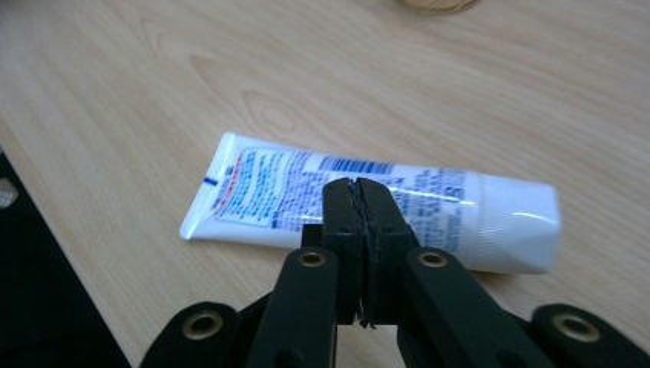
Which lies at a shorter distance from the camera: the point at column 28, row 318 or the tube seen at column 431, row 212? Answer: the tube seen at column 431, row 212
Estimate depth: the point at column 439, row 143. Roughly is fine. Answer: ~7 inches
distance from camera to the point at column 515, row 259? Roughly is fine. Answer: ~5 inches
